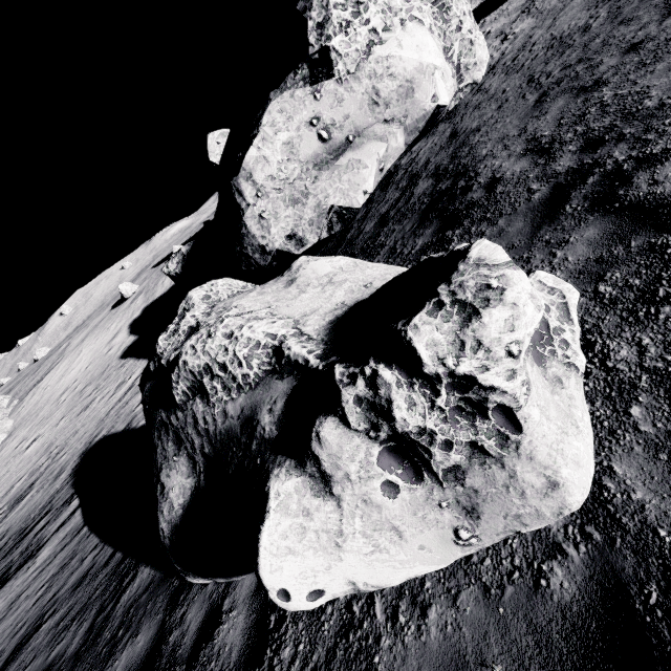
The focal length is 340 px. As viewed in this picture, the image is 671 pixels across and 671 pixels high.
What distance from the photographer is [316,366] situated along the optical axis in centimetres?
299

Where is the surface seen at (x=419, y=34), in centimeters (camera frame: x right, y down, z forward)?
(305, -1091, 1214)

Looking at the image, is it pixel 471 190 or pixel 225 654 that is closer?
pixel 225 654

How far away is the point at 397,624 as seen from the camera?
2.68 m

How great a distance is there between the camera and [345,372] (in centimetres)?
252

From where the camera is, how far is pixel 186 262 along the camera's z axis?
1917 centimetres

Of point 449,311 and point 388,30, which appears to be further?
point 388,30

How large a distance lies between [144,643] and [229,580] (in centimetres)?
182

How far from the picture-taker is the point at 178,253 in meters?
19.4

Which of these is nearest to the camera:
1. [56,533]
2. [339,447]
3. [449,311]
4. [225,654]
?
[449,311]

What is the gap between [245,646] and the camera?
3.51 meters

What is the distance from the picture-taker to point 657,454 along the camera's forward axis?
2309 mm

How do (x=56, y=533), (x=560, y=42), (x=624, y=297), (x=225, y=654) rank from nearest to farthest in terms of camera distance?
1. (x=624, y=297)
2. (x=225, y=654)
3. (x=560, y=42)
4. (x=56, y=533)

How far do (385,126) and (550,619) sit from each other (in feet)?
47.9

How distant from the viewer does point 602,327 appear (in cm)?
329

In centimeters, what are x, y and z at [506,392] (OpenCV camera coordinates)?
(103, 34, 202)

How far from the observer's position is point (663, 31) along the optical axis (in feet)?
22.5

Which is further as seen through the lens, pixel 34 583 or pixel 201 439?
pixel 34 583

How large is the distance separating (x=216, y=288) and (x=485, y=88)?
14.6m

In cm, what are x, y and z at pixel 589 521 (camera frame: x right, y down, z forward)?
(175, 128, 231)

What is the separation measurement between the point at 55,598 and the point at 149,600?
19.3 feet

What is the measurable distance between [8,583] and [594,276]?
1939 centimetres

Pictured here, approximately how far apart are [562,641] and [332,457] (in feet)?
5.64
